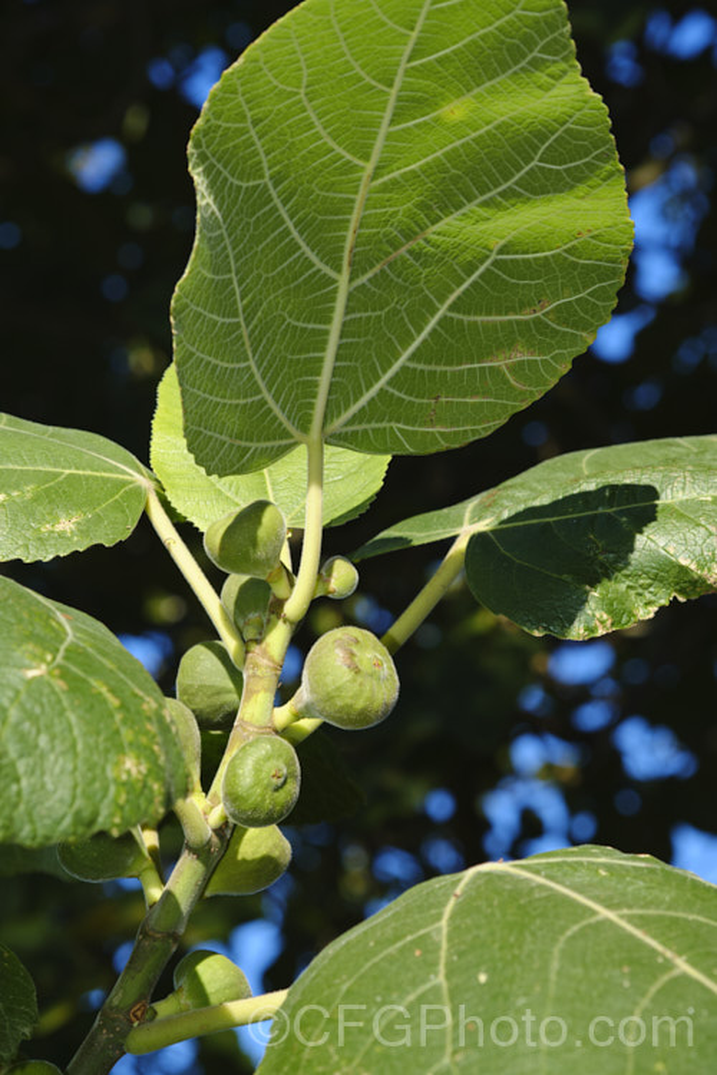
The real-world width of the unripe fig @ (349,680) is close to three centimetres.
The green stem @ (310,536) is at a depth of fifty-seven centimetres.
Lengthwise, the cluster of figs @ (218,690) comes in at around fifteen centimetres.
